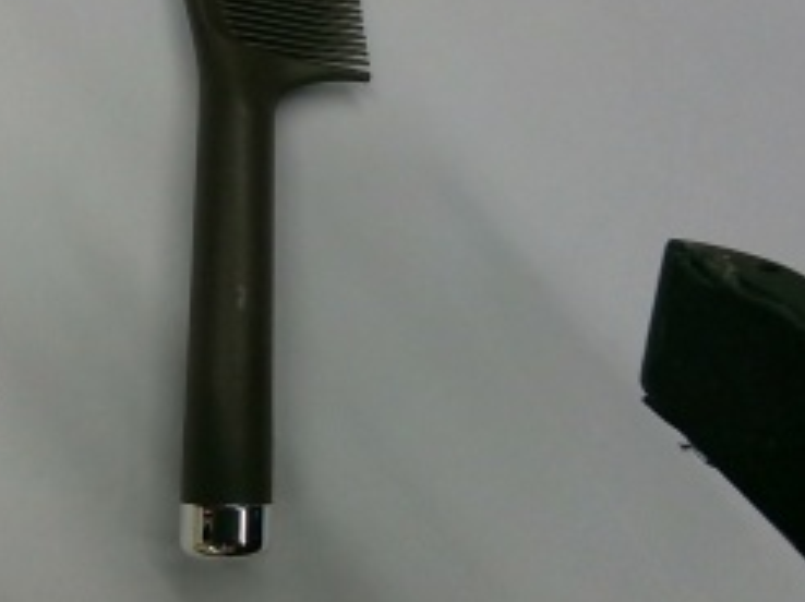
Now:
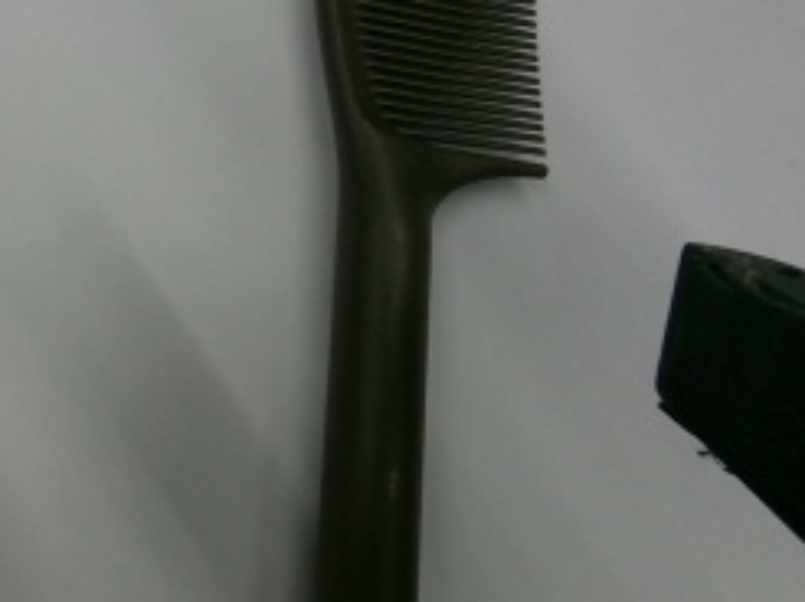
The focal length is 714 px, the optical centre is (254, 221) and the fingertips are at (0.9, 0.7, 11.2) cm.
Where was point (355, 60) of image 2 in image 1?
out of view
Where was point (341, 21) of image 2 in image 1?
out of view
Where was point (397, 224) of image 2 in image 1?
[240, 102]
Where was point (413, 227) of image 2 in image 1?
[255, 107]
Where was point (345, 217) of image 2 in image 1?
[202, 108]
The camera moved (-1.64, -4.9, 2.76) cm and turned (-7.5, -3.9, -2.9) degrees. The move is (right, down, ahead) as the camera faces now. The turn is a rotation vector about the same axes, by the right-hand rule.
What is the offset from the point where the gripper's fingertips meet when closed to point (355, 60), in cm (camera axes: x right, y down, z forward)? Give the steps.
In image 1: out of view, so can't triangulate
Depth by eye ≈ 14.2 cm
Right of the camera = (x − centre x) × depth / focal length = (355 − 254) × 14.2 / 714 = 2.0 cm
Down from the camera = (y − centre y) × depth / focal length = (60 − 221) × 14.2 / 714 = -3.2 cm
From the fingertips = (right, down, depth) − fingertips = (2.0, -3.2, 14.2) − (0.9, 0.7, 11.2) = (1.1, -3.9, 3.0) cm
Would the fingertips close on that exact spot? no
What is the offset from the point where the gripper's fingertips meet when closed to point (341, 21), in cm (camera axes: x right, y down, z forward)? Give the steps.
In image 1: out of view, so can't triangulate
Depth by eye ≈ 14.4 cm
Right of the camera = (x − centre x) × depth / focal length = (341 − 254) × 14.4 / 714 = 1.8 cm
Down from the camera = (y − centre y) × depth / focal length = (21 − 221) × 14.4 / 714 = -4.0 cm
From the fingertips = (right, down, depth) − fingertips = (1.8, -4.0, 14.4) − (0.9, 0.7, 11.2) = (0.9, -4.7, 3.2) cm
Would the fingertips close on that exact spot? no
